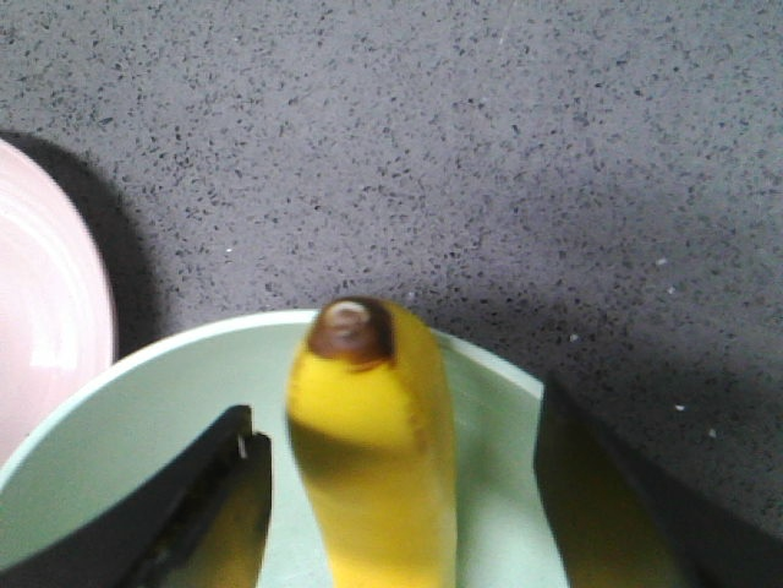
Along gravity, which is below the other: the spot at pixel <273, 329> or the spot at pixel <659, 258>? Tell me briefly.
The spot at pixel <659, 258> is lower.
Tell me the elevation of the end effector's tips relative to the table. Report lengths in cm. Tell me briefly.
The drop is 12.4 cm.
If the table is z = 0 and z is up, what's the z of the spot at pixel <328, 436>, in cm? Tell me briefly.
It's 11.8 cm up.
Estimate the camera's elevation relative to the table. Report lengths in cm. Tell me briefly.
It's 24.3 cm up.
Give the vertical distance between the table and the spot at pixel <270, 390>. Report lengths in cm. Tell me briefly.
Its height is 5.1 cm.
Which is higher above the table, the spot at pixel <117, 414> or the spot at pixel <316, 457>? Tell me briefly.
The spot at pixel <316, 457> is higher.
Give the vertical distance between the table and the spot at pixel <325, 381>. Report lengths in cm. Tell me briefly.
It's 12.6 cm up.
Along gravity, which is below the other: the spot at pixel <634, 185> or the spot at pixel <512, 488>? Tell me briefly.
The spot at pixel <634, 185> is lower.
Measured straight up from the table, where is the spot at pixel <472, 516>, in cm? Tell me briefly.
Its height is 2.3 cm.
